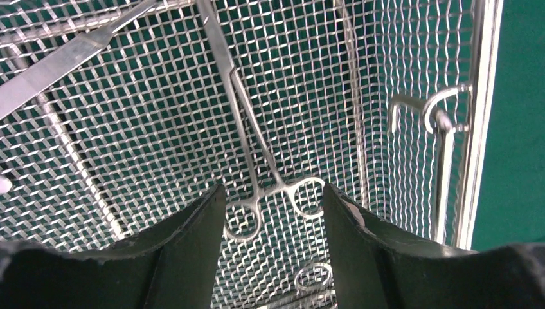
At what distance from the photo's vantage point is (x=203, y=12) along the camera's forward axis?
0.123m

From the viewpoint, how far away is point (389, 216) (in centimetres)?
18.9

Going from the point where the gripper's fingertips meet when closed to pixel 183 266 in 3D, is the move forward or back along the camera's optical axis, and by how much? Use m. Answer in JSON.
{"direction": "back", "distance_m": 0.068}

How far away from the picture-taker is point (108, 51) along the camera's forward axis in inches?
4.86

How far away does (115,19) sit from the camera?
0.118 m

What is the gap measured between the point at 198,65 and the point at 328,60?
2.56 inches

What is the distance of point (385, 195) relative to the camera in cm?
18.4

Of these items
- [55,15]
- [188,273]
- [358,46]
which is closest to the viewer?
[188,273]

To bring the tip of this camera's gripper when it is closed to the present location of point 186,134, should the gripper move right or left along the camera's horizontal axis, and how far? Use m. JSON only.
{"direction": "left", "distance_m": 0.045}

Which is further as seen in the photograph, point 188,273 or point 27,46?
point 27,46

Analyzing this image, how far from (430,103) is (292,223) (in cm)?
11.1

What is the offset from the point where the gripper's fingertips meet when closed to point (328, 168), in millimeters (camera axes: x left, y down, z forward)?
(-33, -10, 19)

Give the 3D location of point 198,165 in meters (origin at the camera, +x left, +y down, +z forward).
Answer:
(0.043, 0.006, 0.152)

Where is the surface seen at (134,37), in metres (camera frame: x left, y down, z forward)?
(0.064, -0.053, 0.123)

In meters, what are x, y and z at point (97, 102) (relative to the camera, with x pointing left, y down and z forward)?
(0.085, -0.025, 0.131)

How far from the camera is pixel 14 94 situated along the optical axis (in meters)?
0.121

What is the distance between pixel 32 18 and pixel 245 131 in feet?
0.330

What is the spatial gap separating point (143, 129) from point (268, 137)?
0.210 feet

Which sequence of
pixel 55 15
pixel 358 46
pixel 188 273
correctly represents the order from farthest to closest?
1. pixel 358 46
2. pixel 55 15
3. pixel 188 273

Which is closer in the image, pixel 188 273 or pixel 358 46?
pixel 188 273

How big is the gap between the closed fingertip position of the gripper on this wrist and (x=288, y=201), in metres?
0.026

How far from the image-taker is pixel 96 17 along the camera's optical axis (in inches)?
4.60

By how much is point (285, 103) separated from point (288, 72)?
0.63 inches

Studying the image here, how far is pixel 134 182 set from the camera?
0.490ft

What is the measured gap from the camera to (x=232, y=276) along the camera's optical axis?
7.36 inches

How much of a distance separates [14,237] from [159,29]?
0.137 meters
